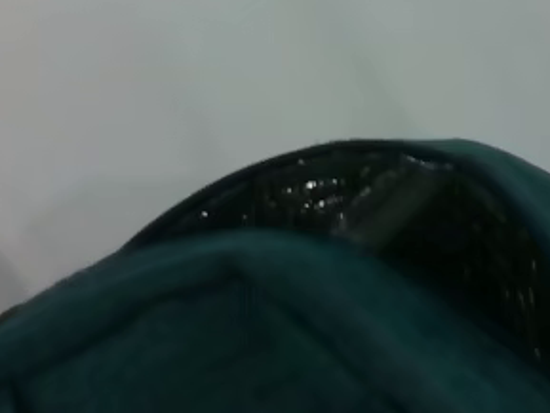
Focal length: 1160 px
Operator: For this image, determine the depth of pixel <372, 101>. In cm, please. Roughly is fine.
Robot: 56
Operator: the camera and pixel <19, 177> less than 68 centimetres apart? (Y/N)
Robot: Y
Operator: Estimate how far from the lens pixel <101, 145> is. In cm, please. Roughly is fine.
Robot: 42
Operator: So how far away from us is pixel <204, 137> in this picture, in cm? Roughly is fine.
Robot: 46
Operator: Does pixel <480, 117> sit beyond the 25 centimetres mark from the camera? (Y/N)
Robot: Y
